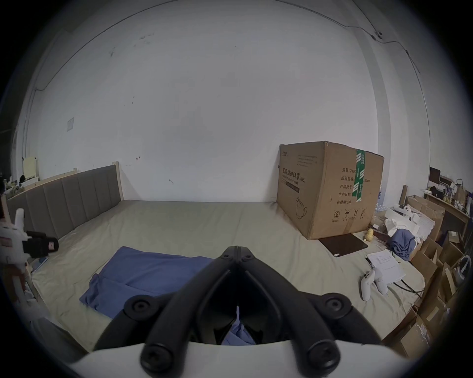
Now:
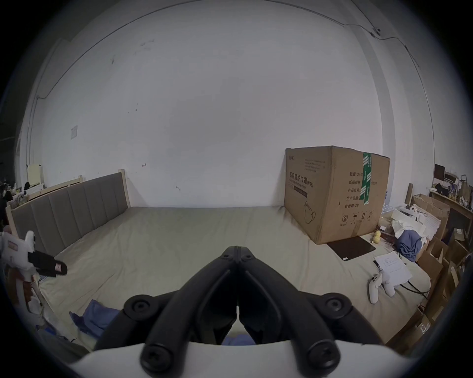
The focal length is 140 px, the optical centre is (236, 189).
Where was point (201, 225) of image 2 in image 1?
[192, 218]
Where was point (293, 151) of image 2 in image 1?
[286, 147]
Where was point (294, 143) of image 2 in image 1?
[288, 140]
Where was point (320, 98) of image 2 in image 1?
[316, 96]
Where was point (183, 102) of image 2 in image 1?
[179, 95]
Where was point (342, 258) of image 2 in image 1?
[333, 254]
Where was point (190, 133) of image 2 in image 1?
[185, 127]
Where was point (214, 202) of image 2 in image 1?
[207, 197]
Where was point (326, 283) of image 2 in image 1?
[316, 278]
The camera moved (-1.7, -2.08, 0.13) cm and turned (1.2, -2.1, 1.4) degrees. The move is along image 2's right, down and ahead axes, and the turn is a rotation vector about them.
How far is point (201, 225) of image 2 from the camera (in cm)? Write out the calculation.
Same point in image 1: (192, 218)
Lens distortion: small
With the camera's turn undone = (192, 218) rotated by (-1.2, 2.1, -1.4) degrees = (198, 222)
Disparity in x = 198 − 201 = -3 px, too small to triangulate
Depth ≈ 86.3 cm
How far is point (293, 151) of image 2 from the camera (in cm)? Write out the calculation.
Same point in image 1: (286, 147)
Lens distortion: small
With the camera's turn undone = (286, 147) rotated by (-1.2, 2.1, -1.4) degrees = (291, 148)
Disparity in y = 148 − 151 = -3 px, too small to triangulate
Depth ≈ 96.7 cm
